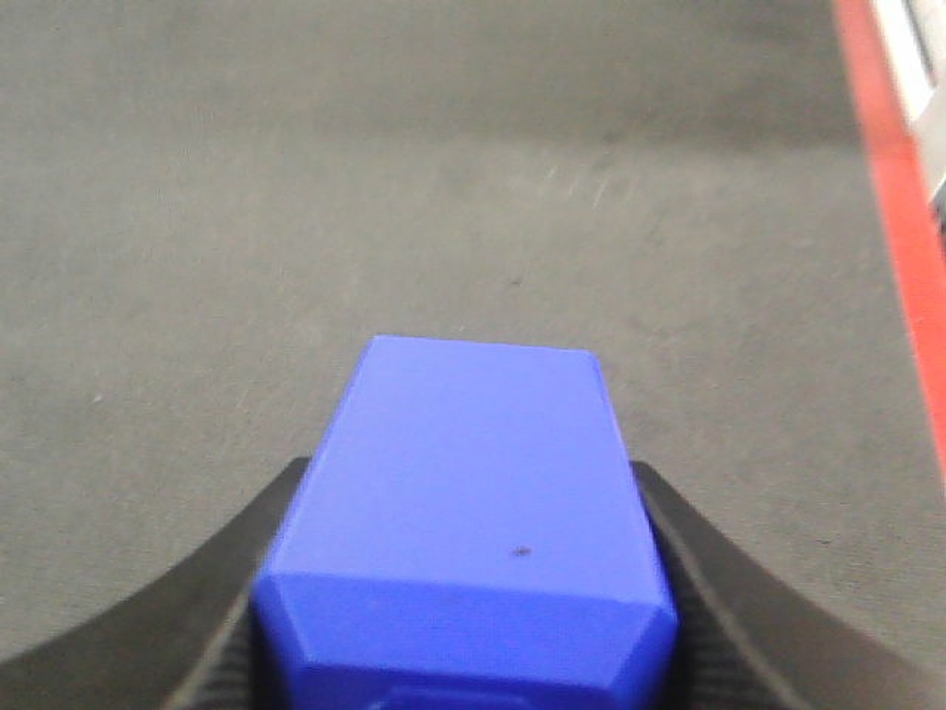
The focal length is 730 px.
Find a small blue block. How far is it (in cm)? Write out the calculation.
Pixel: (473, 488)
Edges: (283, 522), (649, 522)
Size in the image = 649 - 283 = 366 px
Physical size ≈ 4.6 cm
Distance from the camera = focal length * physical size / size in the image = 730 * 4.6 / 366 = 9.2 cm
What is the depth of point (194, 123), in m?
0.577
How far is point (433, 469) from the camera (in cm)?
10.3
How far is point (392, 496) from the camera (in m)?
0.097
